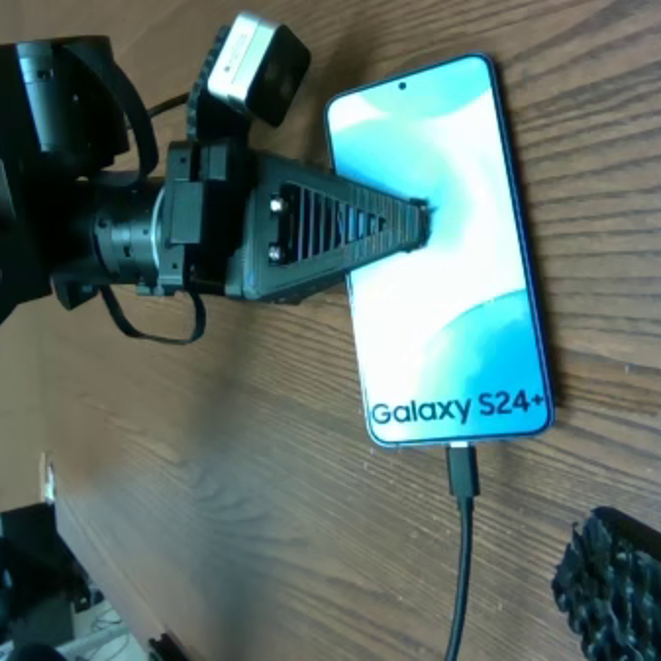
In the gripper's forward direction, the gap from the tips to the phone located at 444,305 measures 17.6 cm.
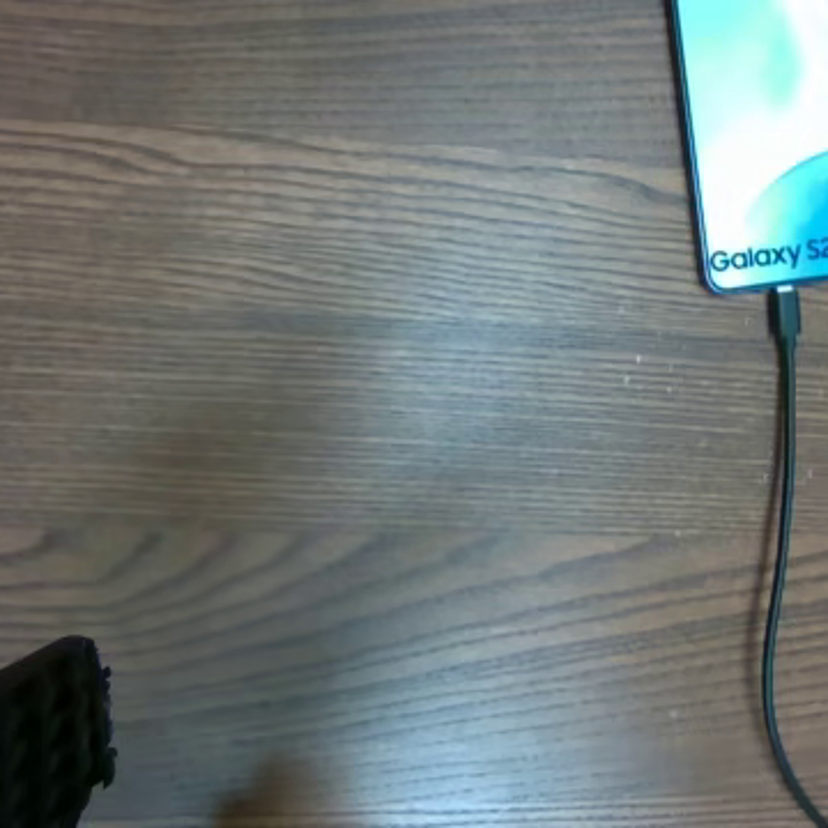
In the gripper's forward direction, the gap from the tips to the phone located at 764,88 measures 28.4 cm.
